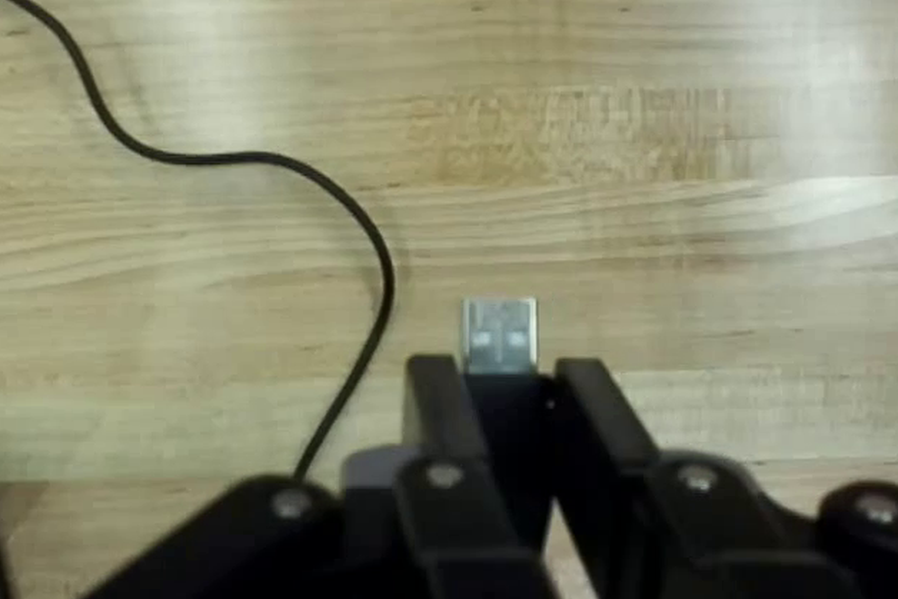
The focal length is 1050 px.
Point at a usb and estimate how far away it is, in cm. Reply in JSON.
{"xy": [501, 333], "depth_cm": 17.1}
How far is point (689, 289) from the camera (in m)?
0.293
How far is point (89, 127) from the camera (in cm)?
28.7
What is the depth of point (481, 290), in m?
0.293
